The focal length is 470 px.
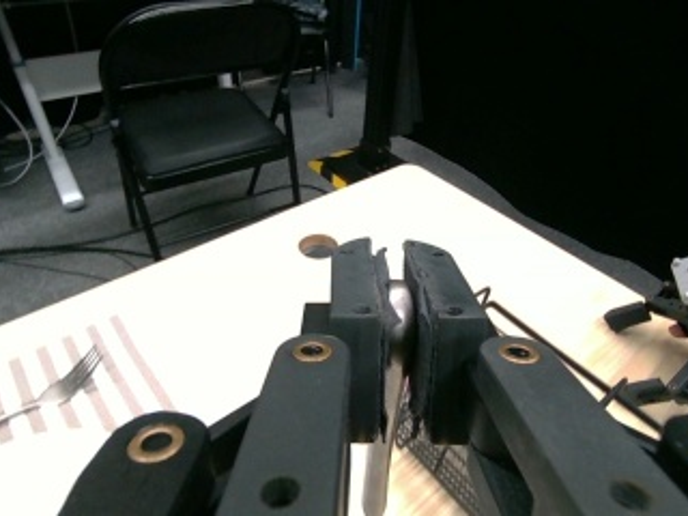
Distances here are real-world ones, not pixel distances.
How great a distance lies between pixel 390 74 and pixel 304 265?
1.29m

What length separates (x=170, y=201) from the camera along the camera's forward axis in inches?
68.58

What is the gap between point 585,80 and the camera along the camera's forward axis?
48.29 inches

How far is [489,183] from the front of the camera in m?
1.66

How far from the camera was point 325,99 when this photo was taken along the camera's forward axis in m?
2.51

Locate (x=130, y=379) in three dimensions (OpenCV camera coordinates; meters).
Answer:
(-0.194, 0.110, 0.425)

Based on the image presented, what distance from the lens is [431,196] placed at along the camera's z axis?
0.68 m

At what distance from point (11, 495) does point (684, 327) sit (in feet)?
1.96

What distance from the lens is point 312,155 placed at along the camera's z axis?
2.05 metres

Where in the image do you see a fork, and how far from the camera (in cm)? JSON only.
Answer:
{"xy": [65, 390], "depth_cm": 40.8}

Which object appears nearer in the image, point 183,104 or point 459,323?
point 459,323

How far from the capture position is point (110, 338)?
459mm

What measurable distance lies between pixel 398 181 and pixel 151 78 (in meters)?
0.65

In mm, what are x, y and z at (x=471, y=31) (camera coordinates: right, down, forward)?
(400, -708, 1445)

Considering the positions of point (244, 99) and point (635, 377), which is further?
point (244, 99)

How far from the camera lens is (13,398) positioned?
407mm

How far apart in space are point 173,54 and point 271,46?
228mm

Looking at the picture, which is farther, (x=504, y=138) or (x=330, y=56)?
(x=330, y=56)

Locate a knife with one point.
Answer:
(377, 471)
